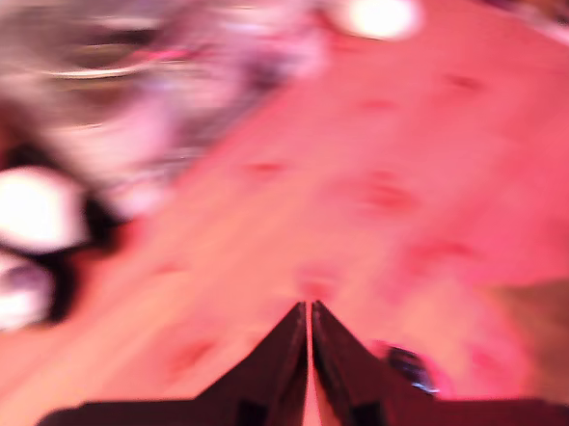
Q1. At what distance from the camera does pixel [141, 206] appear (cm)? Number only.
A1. 45.0

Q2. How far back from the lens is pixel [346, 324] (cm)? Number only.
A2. 38.3

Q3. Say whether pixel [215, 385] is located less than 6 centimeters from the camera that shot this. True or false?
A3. false

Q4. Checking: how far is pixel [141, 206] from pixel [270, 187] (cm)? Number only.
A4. 13.4

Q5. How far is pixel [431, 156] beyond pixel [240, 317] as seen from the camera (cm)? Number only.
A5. 8.5

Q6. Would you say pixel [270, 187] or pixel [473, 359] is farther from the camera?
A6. pixel [270, 187]

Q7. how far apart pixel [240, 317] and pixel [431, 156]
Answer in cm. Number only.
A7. 26.8

